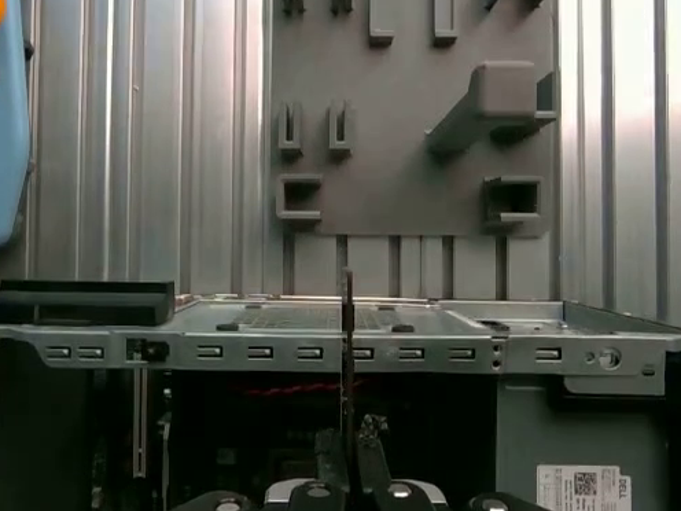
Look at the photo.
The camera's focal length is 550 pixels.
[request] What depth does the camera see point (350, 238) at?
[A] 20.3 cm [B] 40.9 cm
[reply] B
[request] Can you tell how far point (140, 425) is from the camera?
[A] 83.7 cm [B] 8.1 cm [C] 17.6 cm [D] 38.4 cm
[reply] D
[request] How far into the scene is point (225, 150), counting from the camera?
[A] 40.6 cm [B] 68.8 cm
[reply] A
